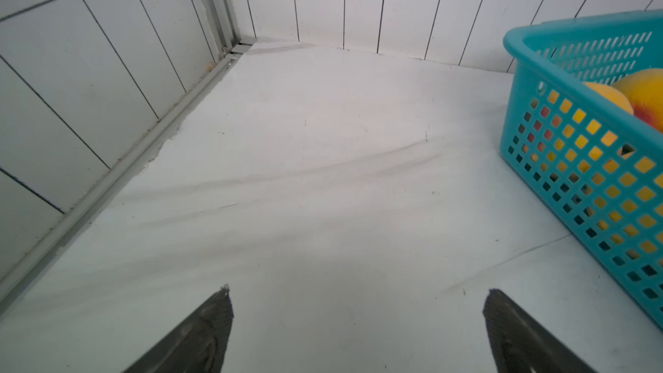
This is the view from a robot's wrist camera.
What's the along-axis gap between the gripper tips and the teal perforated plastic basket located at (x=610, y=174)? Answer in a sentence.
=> To be level with the teal perforated plastic basket, the gripper must still advance 83 millimetres.
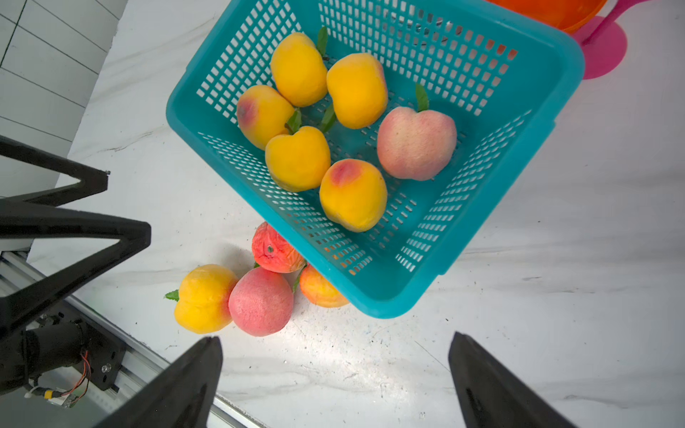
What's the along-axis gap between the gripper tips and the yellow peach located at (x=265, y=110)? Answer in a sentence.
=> To be level with the yellow peach located at (x=265, y=110), the gripper must still advance 250 millimetres.
